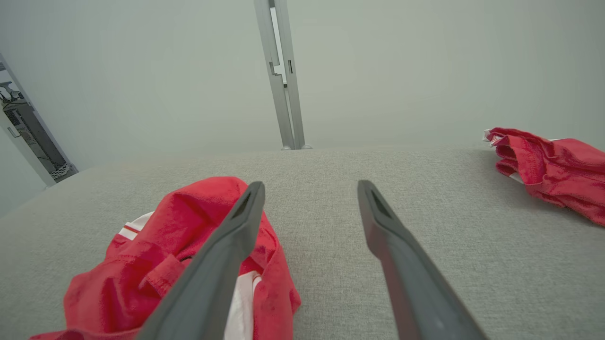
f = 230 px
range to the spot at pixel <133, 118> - 82.0 cm
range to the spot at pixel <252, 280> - 16.5 cm
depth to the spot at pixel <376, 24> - 57.2 cm
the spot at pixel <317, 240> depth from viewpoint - 24.4 cm
